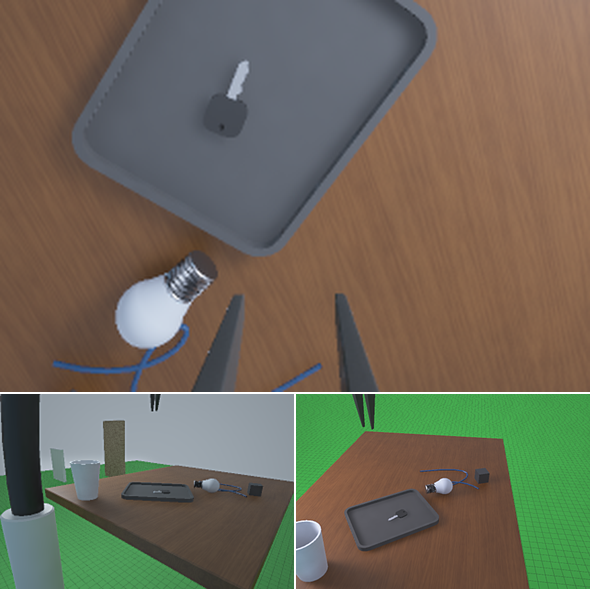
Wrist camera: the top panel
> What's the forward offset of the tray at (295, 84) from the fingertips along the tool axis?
22.9 cm forward.
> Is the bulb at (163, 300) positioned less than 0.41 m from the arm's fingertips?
Yes.
